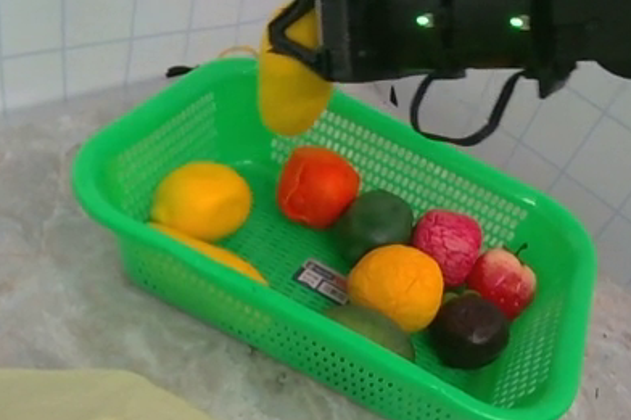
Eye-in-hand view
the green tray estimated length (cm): 38
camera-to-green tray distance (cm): 44
